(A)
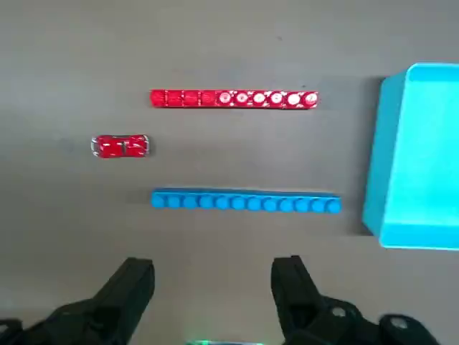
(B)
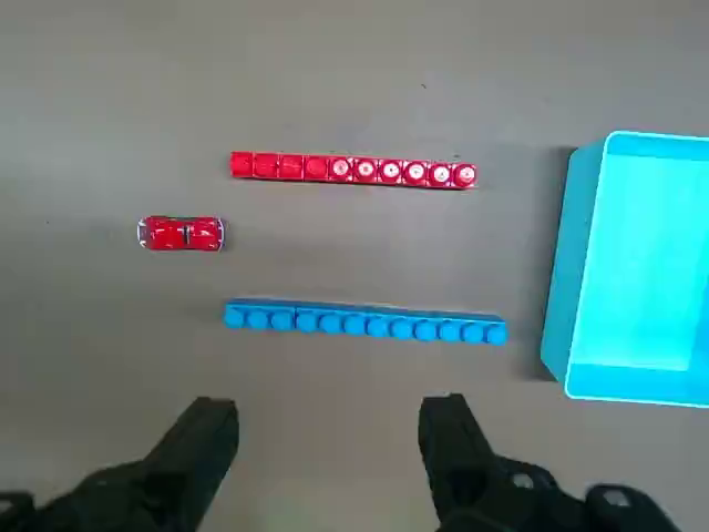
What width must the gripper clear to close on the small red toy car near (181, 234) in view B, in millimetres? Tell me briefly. 42 millimetres wide.
